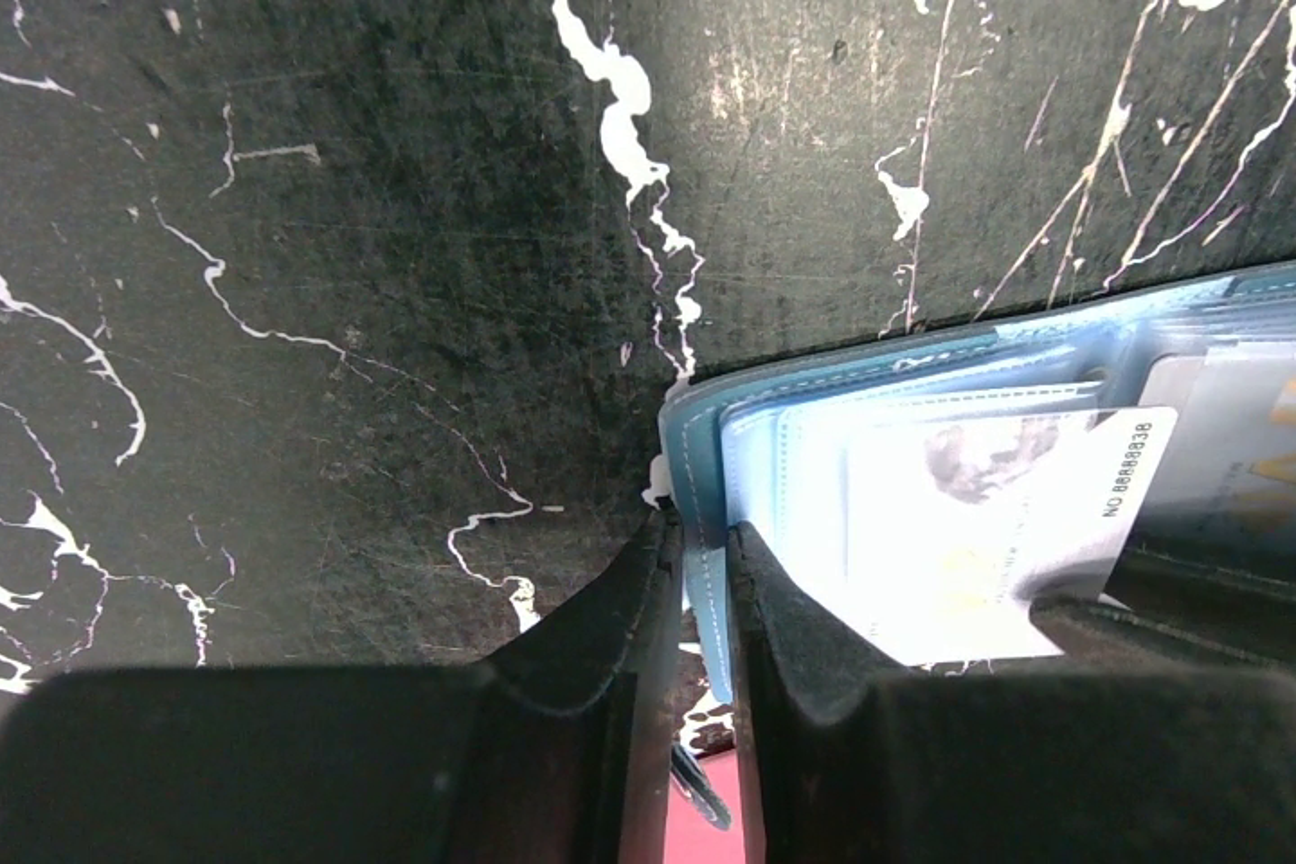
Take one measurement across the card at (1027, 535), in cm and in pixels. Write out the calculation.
Physical size ≈ 5.3 cm
Endpoints: (847, 547), (1129, 529)
Size in pixels = √((1129 − 847)² + (547 − 529)²) = 283 px
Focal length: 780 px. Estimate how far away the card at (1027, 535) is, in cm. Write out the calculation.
Depth = focal length × physical size ÷ size in pixels = 780 × 5.3 ÷ 283 = 14.6 cm
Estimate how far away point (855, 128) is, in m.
0.10
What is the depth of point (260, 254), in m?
0.10
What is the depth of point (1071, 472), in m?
0.14
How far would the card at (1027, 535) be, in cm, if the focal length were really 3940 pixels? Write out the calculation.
Depth = focal length × physical size ÷ size in pixels = 3940 × 5.3 ÷ 283 = 73.8 cm
